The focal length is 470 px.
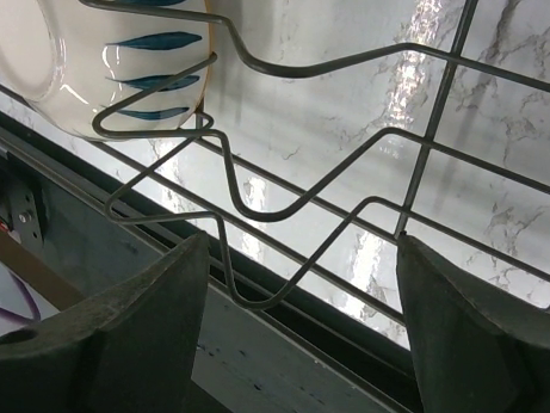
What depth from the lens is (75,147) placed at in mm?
353

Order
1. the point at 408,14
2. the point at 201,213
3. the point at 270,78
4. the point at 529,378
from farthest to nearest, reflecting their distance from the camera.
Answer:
the point at 201,213 → the point at 270,78 → the point at 408,14 → the point at 529,378

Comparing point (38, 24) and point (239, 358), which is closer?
point (38, 24)

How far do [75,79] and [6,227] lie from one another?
34.9cm

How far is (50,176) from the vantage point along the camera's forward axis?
39.5 cm

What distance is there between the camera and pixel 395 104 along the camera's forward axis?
0.183m

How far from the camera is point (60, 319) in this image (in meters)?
0.088

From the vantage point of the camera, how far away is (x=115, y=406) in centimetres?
8.1

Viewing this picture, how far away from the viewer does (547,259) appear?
17.2 centimetres

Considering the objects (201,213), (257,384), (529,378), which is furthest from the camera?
(257,384)

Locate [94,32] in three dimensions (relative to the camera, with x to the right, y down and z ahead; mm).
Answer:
(-65, -63, 169)

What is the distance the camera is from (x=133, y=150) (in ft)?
1.015

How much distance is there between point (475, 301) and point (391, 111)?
113 millimetres

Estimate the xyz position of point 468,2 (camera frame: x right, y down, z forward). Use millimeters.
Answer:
(66, -69, 150)

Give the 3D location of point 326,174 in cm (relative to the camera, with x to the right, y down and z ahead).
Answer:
(2.5, -1.5, 22.0)

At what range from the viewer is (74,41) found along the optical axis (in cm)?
17.1

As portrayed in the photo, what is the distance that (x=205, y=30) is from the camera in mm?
195

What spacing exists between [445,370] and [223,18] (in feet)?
0.550

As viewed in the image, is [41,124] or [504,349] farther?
[41,124]

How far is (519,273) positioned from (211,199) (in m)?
0.171

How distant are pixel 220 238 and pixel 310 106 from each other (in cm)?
11.3

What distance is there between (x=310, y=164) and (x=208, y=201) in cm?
8.5

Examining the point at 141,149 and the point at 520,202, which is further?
the point at 141,149
